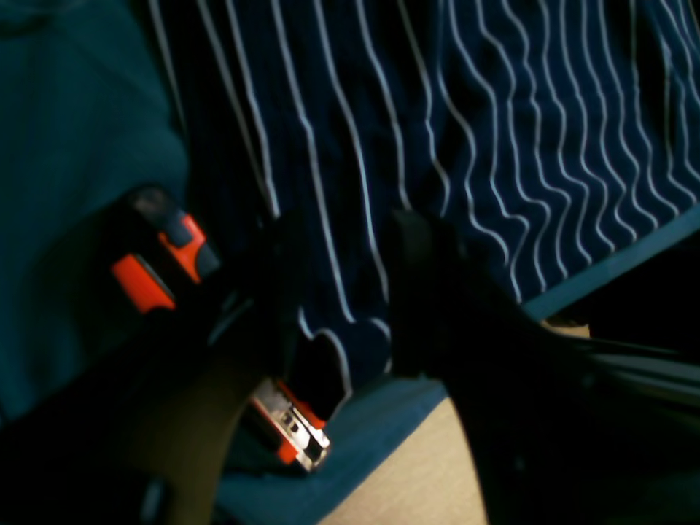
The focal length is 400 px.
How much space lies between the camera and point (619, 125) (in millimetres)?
333

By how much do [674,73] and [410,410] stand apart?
0.395 m

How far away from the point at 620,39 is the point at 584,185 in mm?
138

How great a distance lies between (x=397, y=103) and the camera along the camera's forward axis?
23.3 cm

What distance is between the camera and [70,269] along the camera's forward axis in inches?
6.51

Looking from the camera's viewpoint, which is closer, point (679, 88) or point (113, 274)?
point (113, 274)

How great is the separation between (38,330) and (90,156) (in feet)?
0.245

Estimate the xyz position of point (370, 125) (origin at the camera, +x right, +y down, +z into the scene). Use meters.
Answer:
(0.012, -0.078, 0.226)

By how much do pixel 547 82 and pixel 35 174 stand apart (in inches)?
12.49

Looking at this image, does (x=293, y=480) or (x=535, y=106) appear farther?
(x=535, y=106)

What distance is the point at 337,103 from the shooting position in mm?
218

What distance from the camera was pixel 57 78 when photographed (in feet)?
0.537

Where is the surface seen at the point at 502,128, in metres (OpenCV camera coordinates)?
(0.104, -0.091, 0.269)

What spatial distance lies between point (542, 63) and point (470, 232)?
14.4cm

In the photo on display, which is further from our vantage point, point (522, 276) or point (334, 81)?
point (522, 276)

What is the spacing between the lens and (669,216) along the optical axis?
1.201 ft

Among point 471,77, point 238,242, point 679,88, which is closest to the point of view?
point 238,242

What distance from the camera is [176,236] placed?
0.170 metres

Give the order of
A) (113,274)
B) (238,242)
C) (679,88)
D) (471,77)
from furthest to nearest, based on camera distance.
1. (679,88)
2. (471,77)
3. (238,242)
4. (113,274)

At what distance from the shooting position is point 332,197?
0.219 m

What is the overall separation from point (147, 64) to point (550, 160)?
26.8 centimetres

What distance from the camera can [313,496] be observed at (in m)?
0.198

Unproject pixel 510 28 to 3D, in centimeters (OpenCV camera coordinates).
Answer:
(11.2, -16.3, 27.4)
